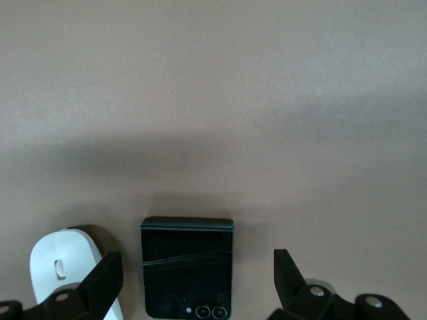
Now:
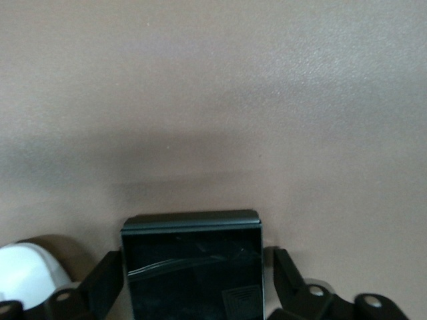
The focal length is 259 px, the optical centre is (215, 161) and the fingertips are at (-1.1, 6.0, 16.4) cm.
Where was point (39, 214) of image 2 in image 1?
[84, 208]
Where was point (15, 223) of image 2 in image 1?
[68, 214]
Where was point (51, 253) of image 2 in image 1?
[92, 238]
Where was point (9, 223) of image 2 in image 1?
[64, 214]
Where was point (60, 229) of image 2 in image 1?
[98, 221]
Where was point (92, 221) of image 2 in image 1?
[120, 217]
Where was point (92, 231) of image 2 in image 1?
[119, 224]
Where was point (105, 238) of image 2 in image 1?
[128, 230]
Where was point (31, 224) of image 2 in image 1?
[78, 215]
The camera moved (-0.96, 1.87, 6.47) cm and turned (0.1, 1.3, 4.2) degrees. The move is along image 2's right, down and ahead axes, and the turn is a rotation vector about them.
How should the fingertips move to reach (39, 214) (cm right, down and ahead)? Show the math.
Match in image 1: (84, 208)
Lens distortion: small
Without the rotation = (84, 208) rotated by (-0.1, -1.3, -4.2) degrees = (80, 219)
Shift in x = 80 - 39 = 41 px
Pixels from centre = 80 - 215 = -135 px
Depth = (focal length * move right - pixels from centre * move ahead) / shift = (259 * (-0.96) - (-135) * 6.47) / 41 = (-248.64 - (-873.45)) / 41 = 624.81 / 41 = 15.2 cm
Right of the camera ~ -10.5 cm
Down from the camera ~ 3.2 cm
From the fingertips = (right, down, depth) - fingertips = (-10.5, 3.2, 15.2) - (-1.1, 6.0, 16.4) = (-9.4, -2.8, -1.2) cm
Would closing now pinch that exact spot? no
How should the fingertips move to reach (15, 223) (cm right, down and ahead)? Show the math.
Match in image 1: (68, 214)
Lens distortion: small
Without the rotation = (68, 214) rotated by (-0.1, -1.3, -4.2) degrees = (64, 226)
Shift in x = 64 - 15 = 49 px
Pixels from centre = 64 - 215 = -151 px
Depth = (focal length * move right - pixels from centre * move ahead) / shift = (259 * (-0.96) - (-151) * 6.47) / 49 = (-248.64 - (-976.97)) / 49 = 728.33 / 49 = 14.9 cm
Right of the camera = (x - centre x) * depth / focal length = (15 - 215) * 14.9 / 259 = -11.5 cm
Down from the camera = (y - centre y) * depth / focal length = (223 - 161) * 14.9 / 259 = 3.6 cm
From the fingertips = (right, down, depth) - fingertips = (-11.5, 3.6, 14.9) - (-1.1, 6.0, 16.4) = (-10.4, -2.4, -1.5) cm
Would closing now pinch that exact spot? no
